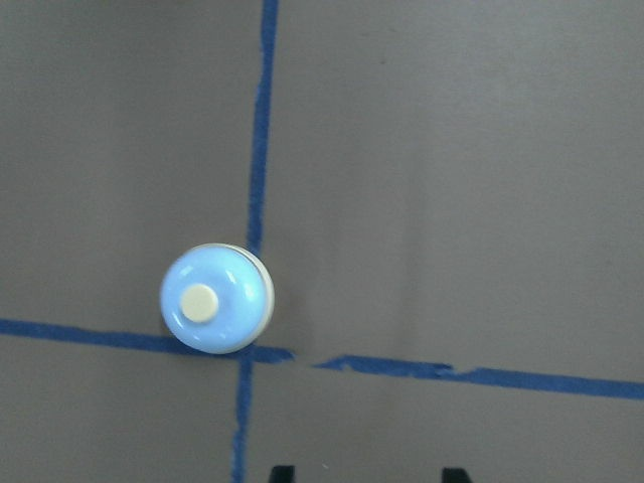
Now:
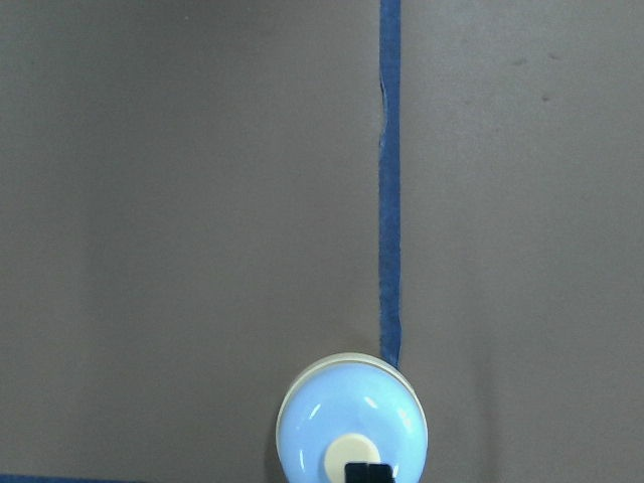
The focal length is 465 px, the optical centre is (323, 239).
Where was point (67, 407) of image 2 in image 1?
[26, 273]
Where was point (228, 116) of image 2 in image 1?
[146, 67]
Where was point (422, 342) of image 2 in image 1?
[276, 238]
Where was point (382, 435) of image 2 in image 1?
[224, 287]
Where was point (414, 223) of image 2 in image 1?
[276, 152]
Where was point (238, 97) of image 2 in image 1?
[154, 53]
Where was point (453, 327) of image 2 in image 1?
[299, 228]
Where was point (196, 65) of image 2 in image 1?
[124, 28]
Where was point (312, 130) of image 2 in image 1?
[207, 80]
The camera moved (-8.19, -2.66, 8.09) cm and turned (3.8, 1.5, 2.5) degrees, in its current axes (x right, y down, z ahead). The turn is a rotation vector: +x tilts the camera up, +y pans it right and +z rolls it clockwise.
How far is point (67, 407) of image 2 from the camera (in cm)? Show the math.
Match in image 1: (26, 273)
Lens distortion: small
With the camera's turn undone = (26, 273) rotated by (-3.8, -1.5, -2.5) degrees = (9, 319)
Disparity in y = 319 - 407 = -88 px
Pixels from centre = 319 - 239 = 80 px
Depth = (focal length * move down - pixels from centre * move ahead) / disparity = (465 * (-2.66) - 80 * 8.09) / (-88) = (-1236.9 - 647.2) / (-88) = -1884.1 / (-88) = 21.4 cm
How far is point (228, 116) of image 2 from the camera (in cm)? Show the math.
Match in image 1: (146, 67)
Lens distortion: small
With the camera's turn undone = (146, 67) rotated by (-3.8, -1.5, -2.5) degrees = (129, 108)
Disparity in x = 129 - 228 = -99 px
Pixels from centre = 129 - 323 = -194 px
Depth = (focal length * move right - pixels from centre * move ahead) / disparity = (465 * (-8.19) - (-194) * 8.09) / (-99) = (-3808.35 - (-1569.46)) / (-99) = -2238.89 / (-99) = 22.6 cm
